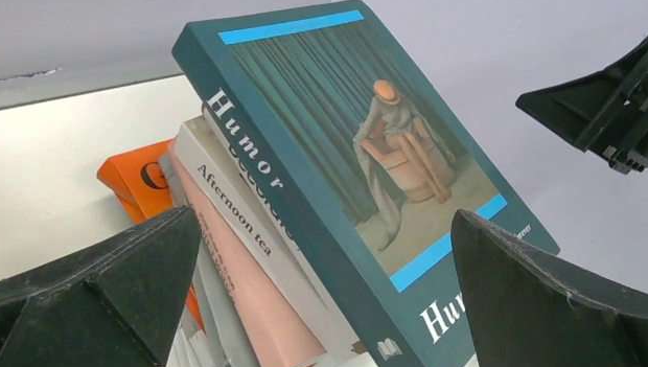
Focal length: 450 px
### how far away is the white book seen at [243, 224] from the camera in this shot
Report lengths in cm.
36 centimeters

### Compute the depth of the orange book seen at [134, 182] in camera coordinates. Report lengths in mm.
435 millimeters

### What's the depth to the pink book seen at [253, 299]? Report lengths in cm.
36 centimeters

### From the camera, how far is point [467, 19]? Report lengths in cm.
68 centimeters

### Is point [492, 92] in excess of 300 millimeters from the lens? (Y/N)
Y

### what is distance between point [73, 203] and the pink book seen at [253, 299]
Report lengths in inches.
10 inches

